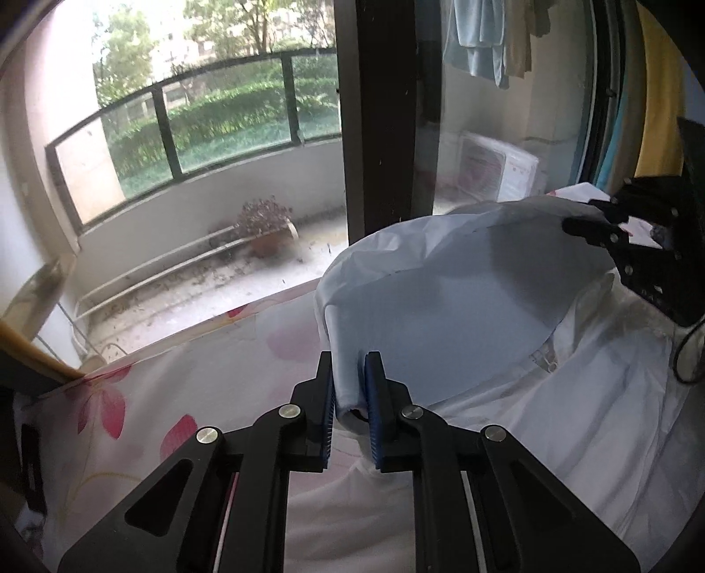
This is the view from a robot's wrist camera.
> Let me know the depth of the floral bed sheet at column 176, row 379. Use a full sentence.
Measured from the camera, the floral bed sheet at column 176, row 379 is 15.5 cm away.
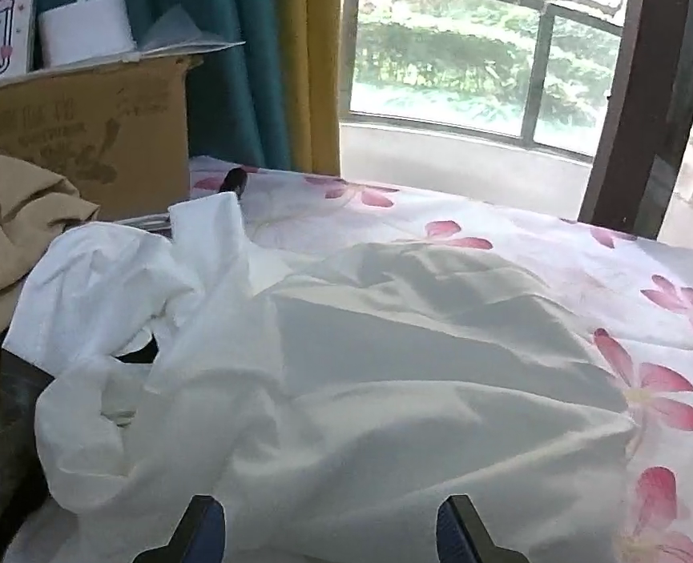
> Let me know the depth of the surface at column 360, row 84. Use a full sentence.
Measured from the camera, the surface at column 360, row 84 is 182.7 cm away.
